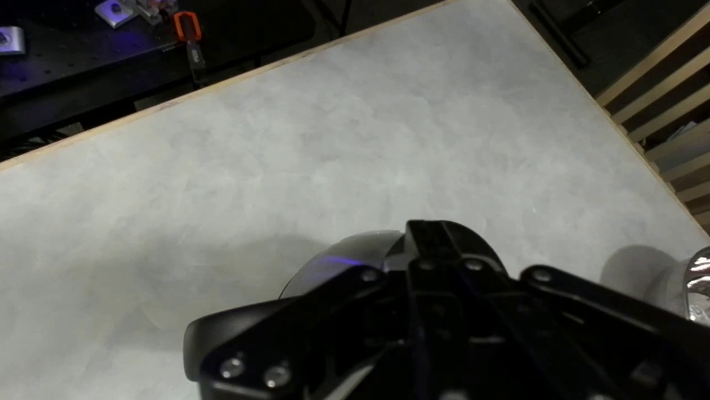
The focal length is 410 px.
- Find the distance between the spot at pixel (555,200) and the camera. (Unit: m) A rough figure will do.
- ~0.59 meters
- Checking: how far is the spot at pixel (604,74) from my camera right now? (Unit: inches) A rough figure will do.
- ~83 inches
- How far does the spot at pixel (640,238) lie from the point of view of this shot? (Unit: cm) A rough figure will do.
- ~60 centimeters
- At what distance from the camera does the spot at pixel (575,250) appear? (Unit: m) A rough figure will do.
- ~0.57 meters
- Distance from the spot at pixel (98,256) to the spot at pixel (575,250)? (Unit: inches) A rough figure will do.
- ~23 inches
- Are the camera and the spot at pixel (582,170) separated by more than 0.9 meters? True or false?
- false
